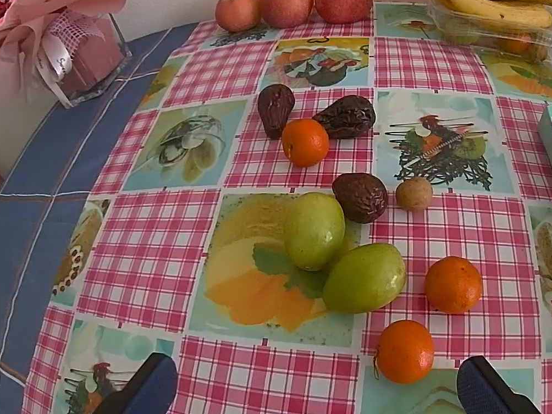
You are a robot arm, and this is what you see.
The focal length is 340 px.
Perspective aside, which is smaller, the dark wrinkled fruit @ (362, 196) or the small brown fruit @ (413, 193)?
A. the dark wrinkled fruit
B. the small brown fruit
B
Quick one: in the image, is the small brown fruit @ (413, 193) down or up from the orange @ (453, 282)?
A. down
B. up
B
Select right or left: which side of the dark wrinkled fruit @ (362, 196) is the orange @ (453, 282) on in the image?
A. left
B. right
B
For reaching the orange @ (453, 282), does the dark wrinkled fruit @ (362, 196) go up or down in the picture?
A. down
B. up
A
